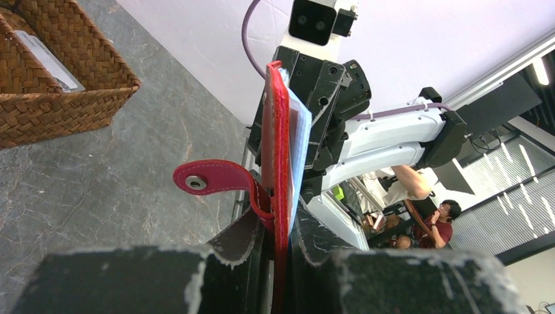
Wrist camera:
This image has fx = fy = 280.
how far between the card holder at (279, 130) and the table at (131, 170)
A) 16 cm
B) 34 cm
B)
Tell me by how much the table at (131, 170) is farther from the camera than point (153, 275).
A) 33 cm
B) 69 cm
A)
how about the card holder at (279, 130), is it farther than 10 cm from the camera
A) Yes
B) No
B)
